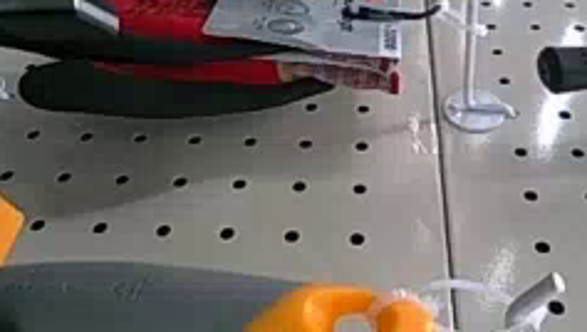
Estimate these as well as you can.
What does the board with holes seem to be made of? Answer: Painted metal
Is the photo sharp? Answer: No, it looks somewhat soft and low in resolution.
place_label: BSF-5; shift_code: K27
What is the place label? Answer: The place label is BSF-5.
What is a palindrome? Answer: A palindrome is a word or phrase that reads the same forwards and backwards.
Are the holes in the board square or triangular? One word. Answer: Round
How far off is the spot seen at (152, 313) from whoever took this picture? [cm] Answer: 11.4 centimetres.
